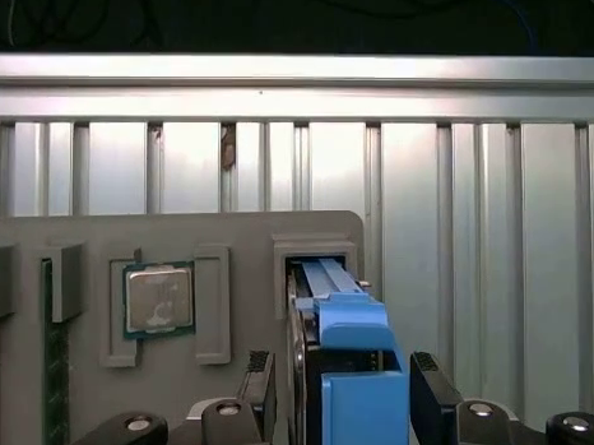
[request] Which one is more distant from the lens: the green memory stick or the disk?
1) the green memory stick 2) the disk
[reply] 1
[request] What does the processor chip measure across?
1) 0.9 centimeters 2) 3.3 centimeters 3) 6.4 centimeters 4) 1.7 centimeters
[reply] 2
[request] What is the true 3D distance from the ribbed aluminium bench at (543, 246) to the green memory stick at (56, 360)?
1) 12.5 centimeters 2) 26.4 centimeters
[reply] 2
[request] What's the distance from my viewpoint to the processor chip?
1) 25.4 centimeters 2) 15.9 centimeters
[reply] 1
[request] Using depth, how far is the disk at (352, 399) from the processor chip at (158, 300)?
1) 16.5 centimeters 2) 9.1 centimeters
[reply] 1
